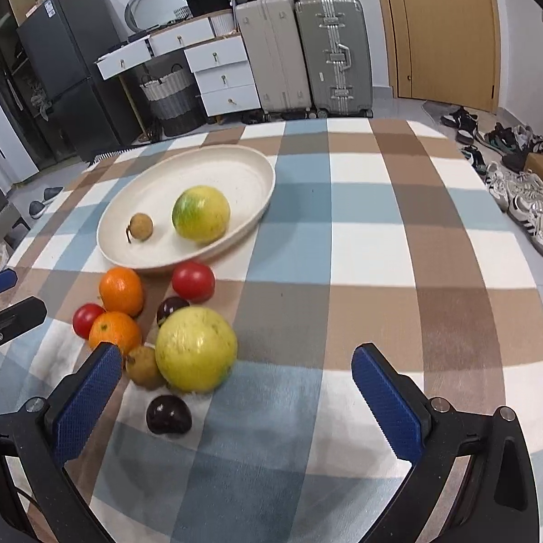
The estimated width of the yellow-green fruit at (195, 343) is 4.4 cm.
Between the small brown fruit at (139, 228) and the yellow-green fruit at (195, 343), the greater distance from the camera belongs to the small brown fruit.
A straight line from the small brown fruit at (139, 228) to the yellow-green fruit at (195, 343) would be 16.5 cm long.
